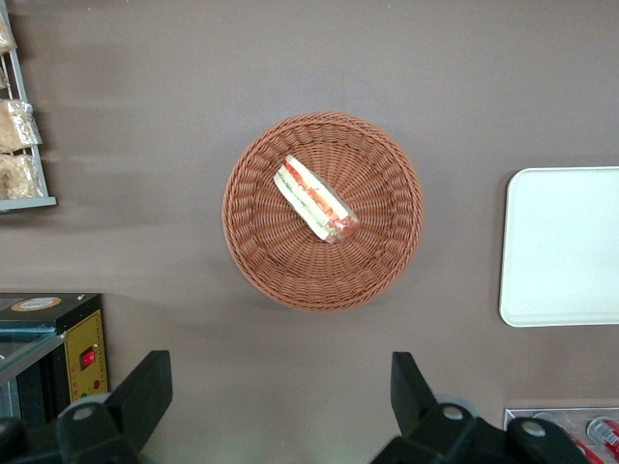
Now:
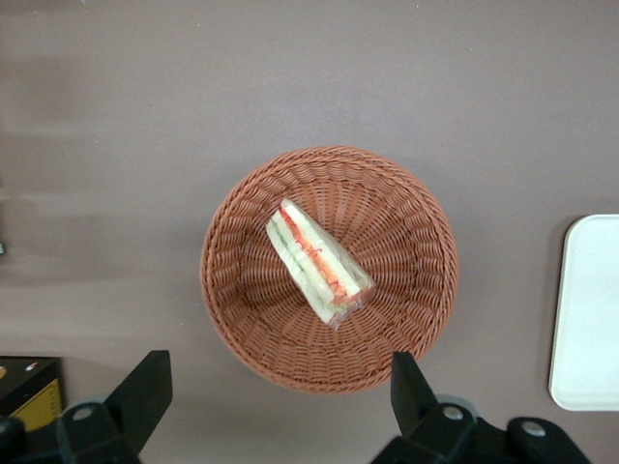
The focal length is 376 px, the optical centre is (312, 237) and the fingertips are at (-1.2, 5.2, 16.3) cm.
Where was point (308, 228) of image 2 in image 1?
[307, 174]
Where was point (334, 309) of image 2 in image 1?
[329, 229]
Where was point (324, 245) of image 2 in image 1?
[321, 185]
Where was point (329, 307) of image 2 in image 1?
[325, 227]
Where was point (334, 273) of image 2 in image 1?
[328, 203]
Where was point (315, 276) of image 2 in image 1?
[314, 208]
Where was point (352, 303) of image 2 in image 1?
[342, 225]
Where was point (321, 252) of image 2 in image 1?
[318, 190]
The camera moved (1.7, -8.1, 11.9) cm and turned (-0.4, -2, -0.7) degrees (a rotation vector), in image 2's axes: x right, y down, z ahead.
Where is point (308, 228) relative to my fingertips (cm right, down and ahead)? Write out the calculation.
Same point in image 1: (307, 174)
Lens distortion: small
Without the rotation = (307, 174) rotated by (0.4, 2, 0.7) degrees = (321, 171)
Parallax in y = 171 - 228 = -57 px
Pixels from centre = 171 - 237 = -66 px
Depth = (focal length * move down - pixels from centre * move ahead) / parallax = (376 * (-8.1) - (-66) * 11.9) / (-57) = (-3045.6 - (-785.4)) / (-57) = -2260.2 / (-57) = 39.7 cm
Right of the camera = (x - centre x) * depth / focal length = (308 - 312) * 39.7 / 376 = -0.4 cm
Down from the camera = (y - centre y) * depth / focal length = (228 - 237) * 39.7 / 376 = -1.0 cm
From the fingertips = (right, down, depth) - fingertips = (-0.4, -1.0, 39.7) - (-1.2, 5.2, 16.3) = (0.8, -6.2, 23.4) cm
Is that point where the fingertips would close? no
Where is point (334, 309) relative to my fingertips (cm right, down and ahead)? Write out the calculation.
Same point in image 1: (329, 229)
Lens distortion: small
Without the rotation = (329, 229) rotated by (0.4, 2, 0.7) degrees = (342, 227)
Parallax in y = 227 - 309 = -82 px
Pixels from centre = 227 - 237 = -10 px
Depth = (focal length * move down - pixels from centre * move ahead) / parallax = (376 * (-8.1) - (-10) * 11.9) / (-82) = (-3045.6 - (-119)) / (-82) = -2926.6 / (-82) = 35.7 cm
Right of the camera = (x - centre x) * depth / focal length = (334 - 312) * 35.7 / 376 = 2.1 cm
Down from the camera = (y - centre y) * depth / focal length = (309 - 237) * 35.7 / 376 = 6.8 cm
From the fingertips = (right, down, depth) - fingertips = (2.1, 6.8, 35.7) - (-1.2, 5.2, 16.3) = (3.3, 1.6, 19.4) cm
Is that point where the fingertips would close? no
